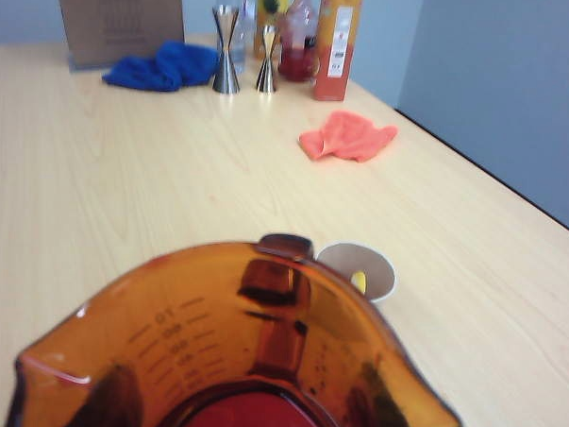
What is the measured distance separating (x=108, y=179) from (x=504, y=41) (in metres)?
1.81

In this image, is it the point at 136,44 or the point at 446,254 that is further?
the point at 136,44

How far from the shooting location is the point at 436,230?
589mm

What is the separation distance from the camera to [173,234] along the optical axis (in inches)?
21.51

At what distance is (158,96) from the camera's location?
0.88 m

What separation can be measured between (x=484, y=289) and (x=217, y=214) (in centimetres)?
34.7

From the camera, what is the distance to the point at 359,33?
2235 mm

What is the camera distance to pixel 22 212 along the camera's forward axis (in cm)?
56.0

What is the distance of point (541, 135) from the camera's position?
1.74 m

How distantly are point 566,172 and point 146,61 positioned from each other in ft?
5.21

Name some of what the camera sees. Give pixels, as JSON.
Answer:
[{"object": "grenadine", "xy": [242, 418]}]

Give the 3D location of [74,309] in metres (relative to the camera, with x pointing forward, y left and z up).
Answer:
(0.444, 0.216, -0.098)

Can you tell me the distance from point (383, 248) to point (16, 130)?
0.63m

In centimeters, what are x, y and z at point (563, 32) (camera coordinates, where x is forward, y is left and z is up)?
(156.4, -102.6, 66.4)

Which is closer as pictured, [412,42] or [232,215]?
[232,215]

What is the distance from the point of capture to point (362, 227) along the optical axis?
0.58 meters

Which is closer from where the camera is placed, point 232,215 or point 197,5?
point 232,215

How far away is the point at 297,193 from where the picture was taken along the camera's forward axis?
63.9 cm
